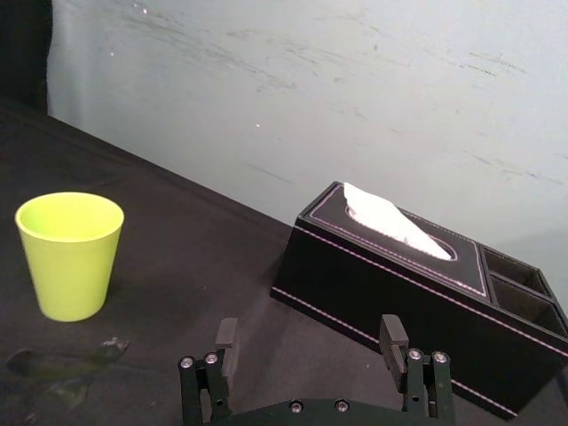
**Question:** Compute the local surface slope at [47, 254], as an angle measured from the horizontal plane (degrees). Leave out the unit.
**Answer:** 84

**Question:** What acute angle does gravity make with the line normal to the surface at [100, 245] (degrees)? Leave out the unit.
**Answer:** 83

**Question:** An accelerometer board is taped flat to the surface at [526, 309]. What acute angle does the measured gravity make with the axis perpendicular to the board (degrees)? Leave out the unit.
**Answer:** 88

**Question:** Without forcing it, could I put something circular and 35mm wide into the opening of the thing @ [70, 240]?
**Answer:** Yes.

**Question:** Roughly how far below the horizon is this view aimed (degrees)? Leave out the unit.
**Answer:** 27

